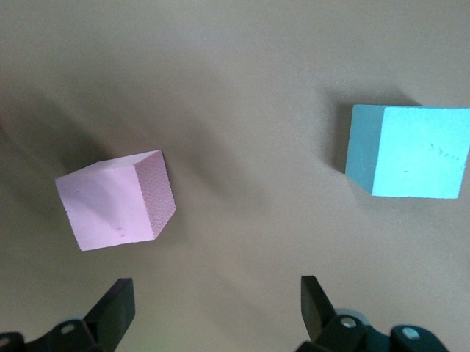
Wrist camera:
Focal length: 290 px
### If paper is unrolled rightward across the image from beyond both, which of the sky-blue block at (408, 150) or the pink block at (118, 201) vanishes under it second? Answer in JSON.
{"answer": "the sky-blue block"}

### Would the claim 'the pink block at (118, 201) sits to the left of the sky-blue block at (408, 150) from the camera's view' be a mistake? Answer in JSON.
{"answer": "no"}

